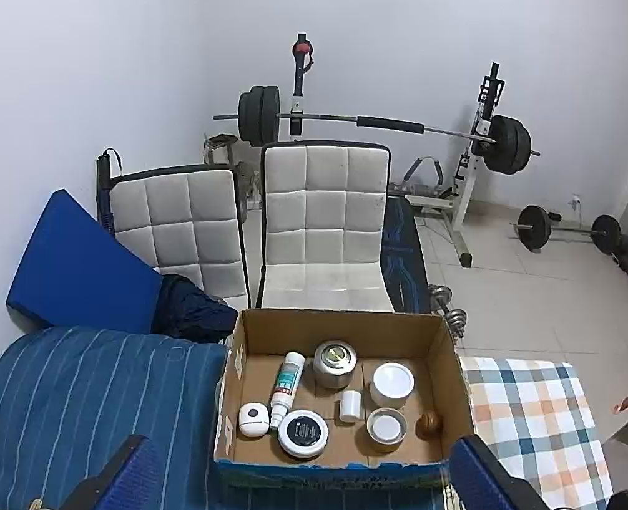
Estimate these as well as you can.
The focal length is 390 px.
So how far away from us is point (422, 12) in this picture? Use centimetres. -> Approx. 168.1 centimeters
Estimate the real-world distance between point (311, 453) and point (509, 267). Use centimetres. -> Approx. 197.3 centimeters
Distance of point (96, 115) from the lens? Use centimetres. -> Approx. 87.6 centimeters
